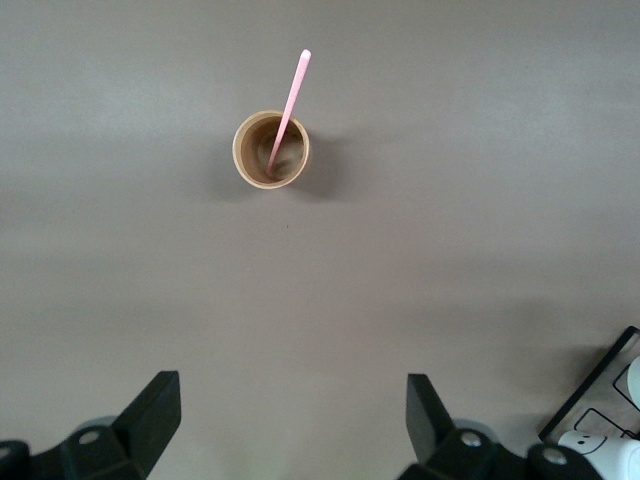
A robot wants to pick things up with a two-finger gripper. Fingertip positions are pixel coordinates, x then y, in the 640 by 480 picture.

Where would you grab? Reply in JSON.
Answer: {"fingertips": [[232, 129], [315, 135]]}

